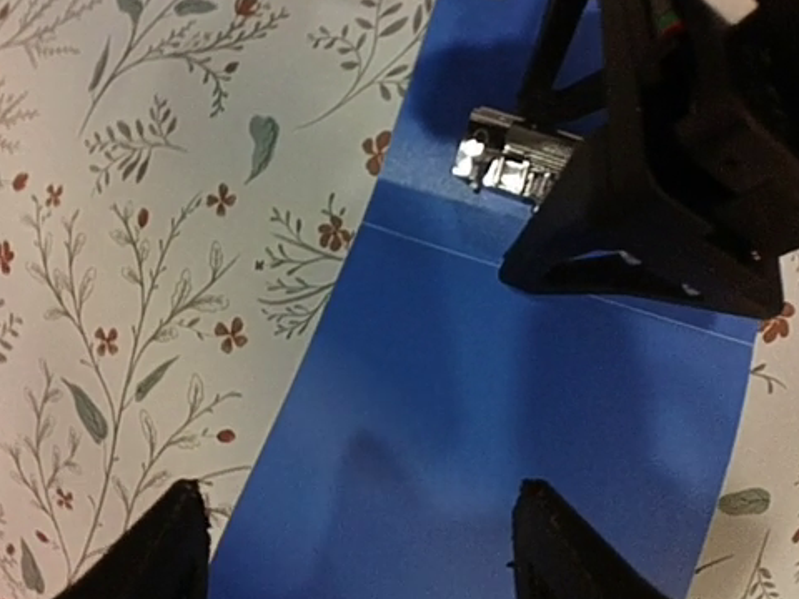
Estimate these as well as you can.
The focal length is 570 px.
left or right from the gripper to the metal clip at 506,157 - Right
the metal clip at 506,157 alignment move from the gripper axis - Right by 51 mm, then up by 25 mm
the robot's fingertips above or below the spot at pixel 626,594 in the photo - Above
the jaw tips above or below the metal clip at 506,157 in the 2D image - Below
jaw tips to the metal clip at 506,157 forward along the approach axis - 125 mm
